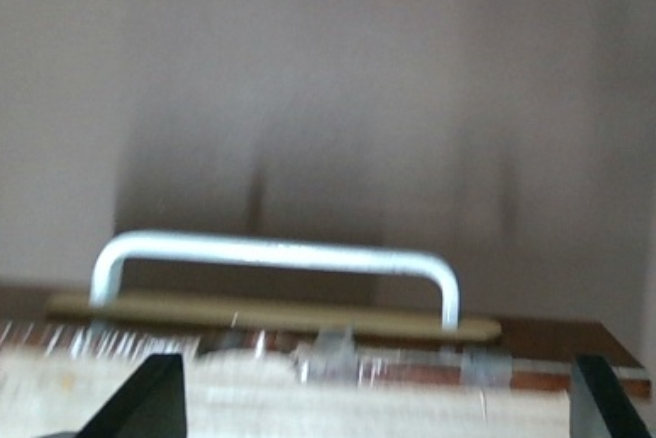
[request] If the gripper were to line up with the handle at (175,247), would it shift left or right?
[A] left [B] right
[reply] [A]
[request] How far forward along the tool axis does the handle at (175,247) sit relative to the gripper's fingertips?
[A] 295 mm [B] 199 mm
[reply] [B]
